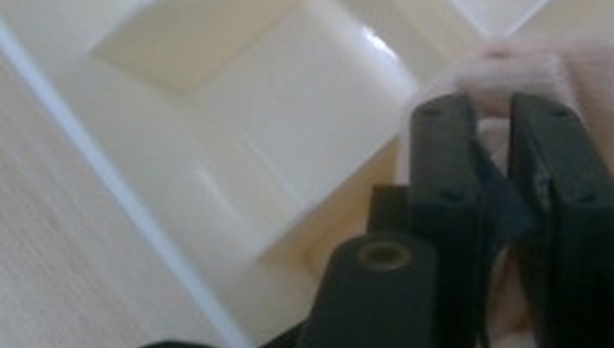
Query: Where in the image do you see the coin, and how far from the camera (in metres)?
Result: Not in the image.
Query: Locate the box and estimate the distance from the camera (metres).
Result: (160, 44), 0.16 metres
